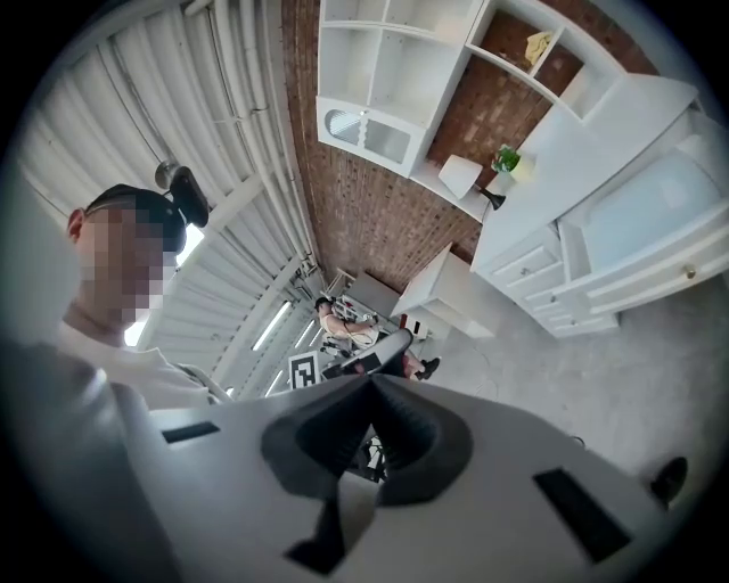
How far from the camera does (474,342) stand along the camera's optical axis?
4.895 ft

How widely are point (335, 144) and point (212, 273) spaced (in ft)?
6.69

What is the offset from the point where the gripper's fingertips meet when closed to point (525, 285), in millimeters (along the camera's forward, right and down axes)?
(491, 677, -73)

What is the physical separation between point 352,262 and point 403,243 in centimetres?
128.4

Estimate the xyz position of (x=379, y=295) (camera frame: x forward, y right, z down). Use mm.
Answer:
(2773, 145, 92)

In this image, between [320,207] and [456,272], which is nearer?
[456,272]

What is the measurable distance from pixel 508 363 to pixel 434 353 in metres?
1.20

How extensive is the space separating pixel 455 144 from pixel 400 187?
557mm

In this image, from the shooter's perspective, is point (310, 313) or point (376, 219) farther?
point (310, 313)

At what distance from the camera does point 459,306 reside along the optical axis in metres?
1.25

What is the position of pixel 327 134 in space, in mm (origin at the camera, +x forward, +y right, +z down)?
(824, -266, -947)

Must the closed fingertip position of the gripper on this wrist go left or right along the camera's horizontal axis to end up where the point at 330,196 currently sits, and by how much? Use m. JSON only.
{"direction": "left", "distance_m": 0.448}

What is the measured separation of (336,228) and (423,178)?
163.8 cm

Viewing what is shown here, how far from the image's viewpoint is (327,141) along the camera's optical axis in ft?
2.85

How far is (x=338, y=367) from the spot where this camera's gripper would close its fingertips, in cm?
12.2

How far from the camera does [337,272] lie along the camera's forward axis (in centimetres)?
369.2

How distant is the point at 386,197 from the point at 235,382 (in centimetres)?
464.8

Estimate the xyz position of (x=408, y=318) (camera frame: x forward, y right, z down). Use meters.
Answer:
(2.068, 0.459, 0.350)

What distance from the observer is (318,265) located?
372.9 cm

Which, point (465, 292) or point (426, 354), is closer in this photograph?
point (465, 292)

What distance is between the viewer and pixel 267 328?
9.601 feet

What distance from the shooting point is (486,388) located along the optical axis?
102.8 centimetres

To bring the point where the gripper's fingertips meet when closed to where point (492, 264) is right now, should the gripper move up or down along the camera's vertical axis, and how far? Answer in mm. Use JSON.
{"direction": "up", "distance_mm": 158}

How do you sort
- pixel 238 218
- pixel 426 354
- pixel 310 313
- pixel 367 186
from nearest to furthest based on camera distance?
pixel 367 186, pixel 238 218, pixel 426 354, pixel 310 313

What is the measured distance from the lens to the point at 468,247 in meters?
1.40

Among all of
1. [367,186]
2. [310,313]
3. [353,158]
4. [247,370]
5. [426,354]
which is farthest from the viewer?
[310,313]

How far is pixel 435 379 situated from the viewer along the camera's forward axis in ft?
5.73
